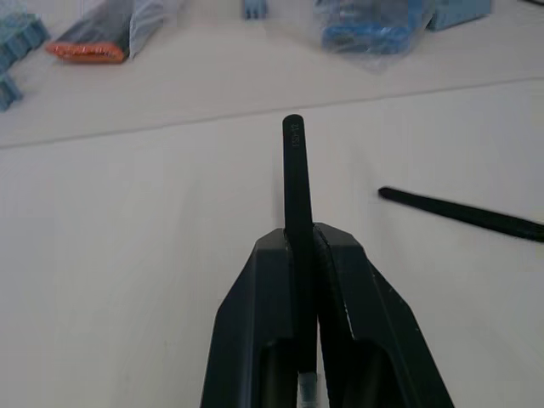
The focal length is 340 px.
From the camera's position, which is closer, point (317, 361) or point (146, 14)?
point (317, 361)

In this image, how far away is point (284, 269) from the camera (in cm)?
6.8

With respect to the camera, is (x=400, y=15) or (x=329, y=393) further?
(x=400, y=15)

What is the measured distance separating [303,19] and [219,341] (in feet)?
1.166

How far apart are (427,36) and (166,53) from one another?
0.814 ft

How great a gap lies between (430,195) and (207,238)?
0.378 feet

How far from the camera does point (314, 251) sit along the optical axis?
0.086m

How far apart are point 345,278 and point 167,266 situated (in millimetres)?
114

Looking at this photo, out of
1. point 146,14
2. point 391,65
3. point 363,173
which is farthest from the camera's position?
point 146,14

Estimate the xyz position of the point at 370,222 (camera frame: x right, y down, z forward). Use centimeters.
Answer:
(4.8, 0.9, 16.5)

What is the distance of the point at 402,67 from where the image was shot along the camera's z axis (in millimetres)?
264

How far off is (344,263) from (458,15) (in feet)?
1.090

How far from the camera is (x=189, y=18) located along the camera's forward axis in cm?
39.8

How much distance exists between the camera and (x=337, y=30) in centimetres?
28.6

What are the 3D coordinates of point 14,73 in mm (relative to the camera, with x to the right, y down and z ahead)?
(-269, -136, 346)

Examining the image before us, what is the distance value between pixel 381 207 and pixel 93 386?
5.77 inches

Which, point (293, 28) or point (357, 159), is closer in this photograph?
point (357, 159)

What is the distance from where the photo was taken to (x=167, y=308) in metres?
0.144

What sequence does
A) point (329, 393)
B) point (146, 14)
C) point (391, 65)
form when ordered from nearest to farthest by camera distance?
1. point (329, 393)
2. point (391, 65)
3. point (146, 14)

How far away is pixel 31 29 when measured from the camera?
0.361 m

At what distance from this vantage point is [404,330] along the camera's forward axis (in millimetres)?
61

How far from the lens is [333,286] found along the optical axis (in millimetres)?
67

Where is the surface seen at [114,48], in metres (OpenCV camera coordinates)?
(-0.149, -0.146, 0.313)
